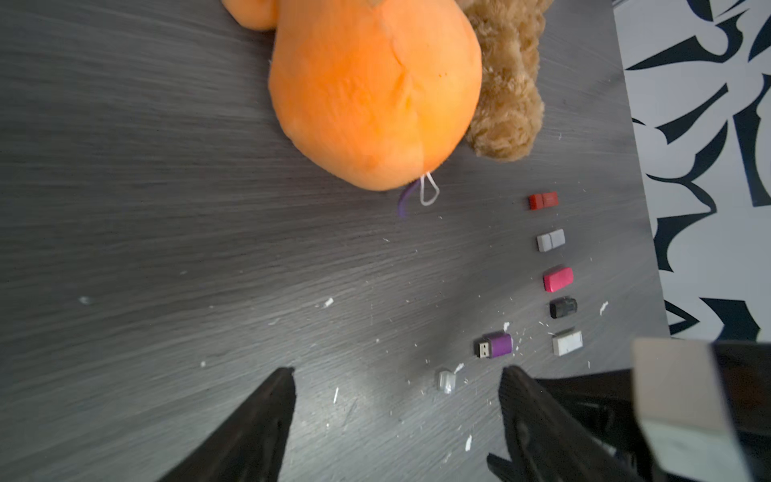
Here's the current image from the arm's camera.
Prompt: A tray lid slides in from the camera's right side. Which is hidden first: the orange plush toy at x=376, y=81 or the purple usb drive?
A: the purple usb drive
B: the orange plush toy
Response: A

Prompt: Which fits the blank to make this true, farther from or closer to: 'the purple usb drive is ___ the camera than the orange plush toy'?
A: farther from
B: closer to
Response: A

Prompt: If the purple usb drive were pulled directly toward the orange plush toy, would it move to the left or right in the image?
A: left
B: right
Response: A

